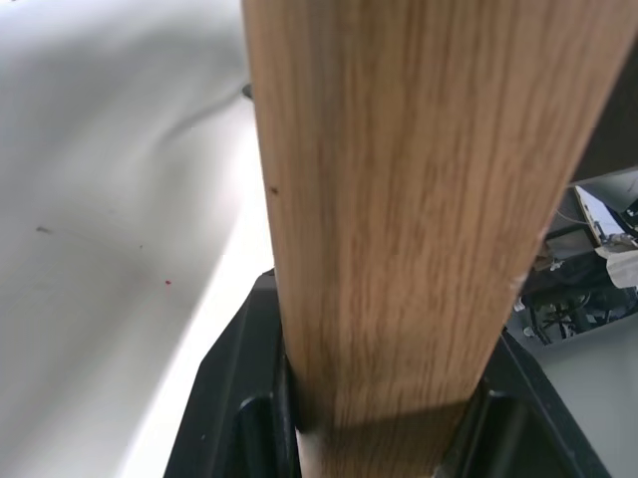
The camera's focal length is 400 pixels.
Q1. The point at (94, 374) — depth?
A1. 0.178 m

Q2. distance from camera to the point at (346, 245)?
A2. 0.051 m

Q3. Depth estimate for the point at (210, 371), please.
A3. 0.062 m

